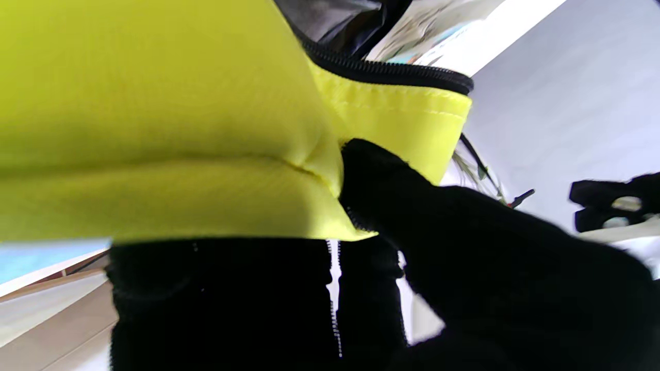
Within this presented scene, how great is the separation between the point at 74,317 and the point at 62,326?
0.02m

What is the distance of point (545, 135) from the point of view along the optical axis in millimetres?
841

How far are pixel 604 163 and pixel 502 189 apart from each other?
251 millimetres

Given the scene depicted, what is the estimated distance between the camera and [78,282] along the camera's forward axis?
1.391 feet

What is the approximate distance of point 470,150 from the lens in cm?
94.0

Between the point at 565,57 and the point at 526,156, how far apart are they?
291mm

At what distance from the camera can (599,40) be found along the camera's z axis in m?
0.72

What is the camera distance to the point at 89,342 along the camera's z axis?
415 millimetres

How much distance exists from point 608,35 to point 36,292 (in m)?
1.30

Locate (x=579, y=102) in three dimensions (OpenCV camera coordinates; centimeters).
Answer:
(73.1, -23.1, 77.6)

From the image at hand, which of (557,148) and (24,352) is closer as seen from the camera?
(24,352)

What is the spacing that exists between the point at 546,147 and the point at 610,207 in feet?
2.62

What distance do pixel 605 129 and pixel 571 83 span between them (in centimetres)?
15.3

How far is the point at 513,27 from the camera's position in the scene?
0.55 metres

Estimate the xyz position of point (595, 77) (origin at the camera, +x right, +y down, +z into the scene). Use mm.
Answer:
(747, -288, 742)

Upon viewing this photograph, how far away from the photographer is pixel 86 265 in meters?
0.44

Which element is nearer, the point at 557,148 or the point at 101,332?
the point at 101,332

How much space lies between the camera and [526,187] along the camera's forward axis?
90.4 cm

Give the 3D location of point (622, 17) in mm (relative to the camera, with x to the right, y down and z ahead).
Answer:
(764, -420, 686)

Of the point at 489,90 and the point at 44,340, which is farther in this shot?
the point at 489,90

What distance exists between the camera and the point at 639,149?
717 millimetres
